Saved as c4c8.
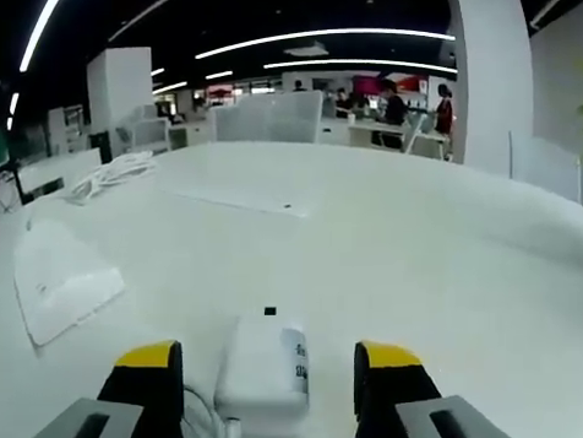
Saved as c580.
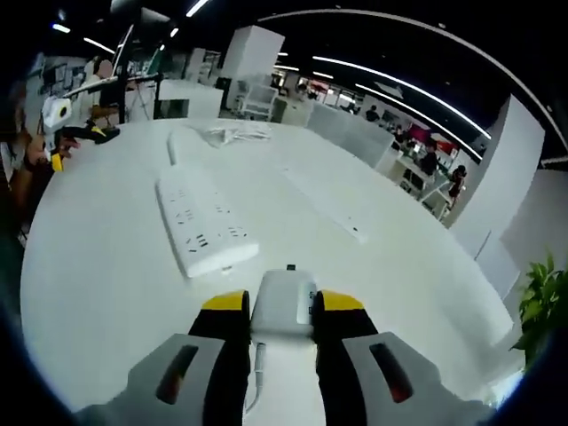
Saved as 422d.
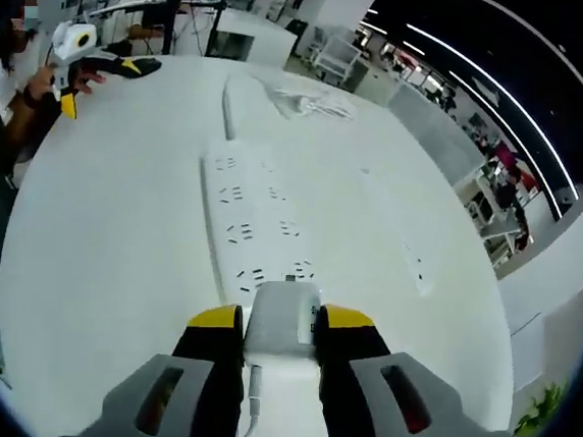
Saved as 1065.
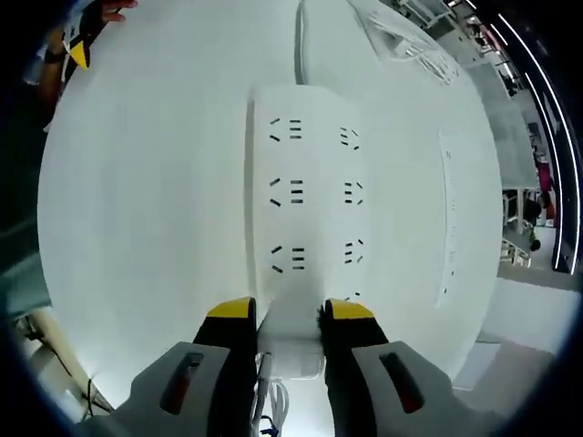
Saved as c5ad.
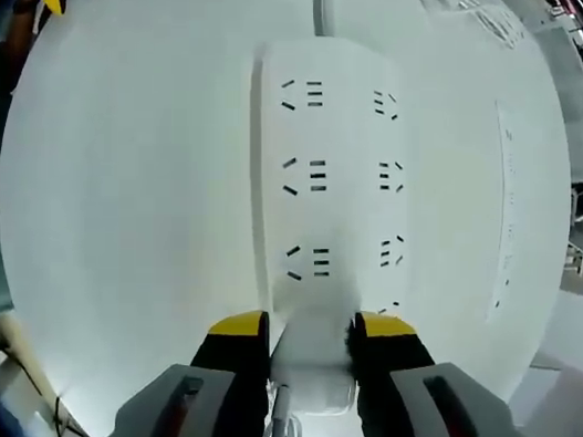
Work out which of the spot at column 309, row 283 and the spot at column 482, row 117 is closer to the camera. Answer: the spot at column 309, row 283
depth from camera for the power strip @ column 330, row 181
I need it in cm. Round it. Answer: about 12 cm
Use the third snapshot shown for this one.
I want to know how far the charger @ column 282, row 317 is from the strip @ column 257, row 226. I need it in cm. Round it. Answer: about 12 cm
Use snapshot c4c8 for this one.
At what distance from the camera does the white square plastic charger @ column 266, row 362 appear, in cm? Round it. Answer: about 9 cm
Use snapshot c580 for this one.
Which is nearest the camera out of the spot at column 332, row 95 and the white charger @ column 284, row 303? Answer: the white charger @ column 284, row 303
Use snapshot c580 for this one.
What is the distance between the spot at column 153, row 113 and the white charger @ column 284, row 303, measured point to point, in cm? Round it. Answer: about 209 cm
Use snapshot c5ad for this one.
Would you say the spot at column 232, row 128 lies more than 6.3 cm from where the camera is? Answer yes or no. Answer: yes
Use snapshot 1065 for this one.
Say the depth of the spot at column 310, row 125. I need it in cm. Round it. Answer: about 13 cm
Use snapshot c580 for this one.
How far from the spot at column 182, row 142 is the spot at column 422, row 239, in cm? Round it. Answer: about 72 cm
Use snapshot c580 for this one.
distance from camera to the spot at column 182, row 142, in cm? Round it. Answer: about 43 cm
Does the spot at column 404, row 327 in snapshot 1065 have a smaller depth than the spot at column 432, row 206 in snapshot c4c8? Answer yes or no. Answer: yes
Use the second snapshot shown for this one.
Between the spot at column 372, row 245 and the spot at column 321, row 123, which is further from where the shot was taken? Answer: the spot at column 321, row 123
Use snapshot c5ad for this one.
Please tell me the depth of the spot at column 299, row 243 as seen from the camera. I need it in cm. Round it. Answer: about 12 cm
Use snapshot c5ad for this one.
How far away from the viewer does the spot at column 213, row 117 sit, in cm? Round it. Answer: about 13 cm
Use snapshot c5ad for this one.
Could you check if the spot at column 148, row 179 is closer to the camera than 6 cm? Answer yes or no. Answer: no
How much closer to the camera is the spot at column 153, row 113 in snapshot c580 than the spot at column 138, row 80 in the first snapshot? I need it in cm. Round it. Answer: 234 cm
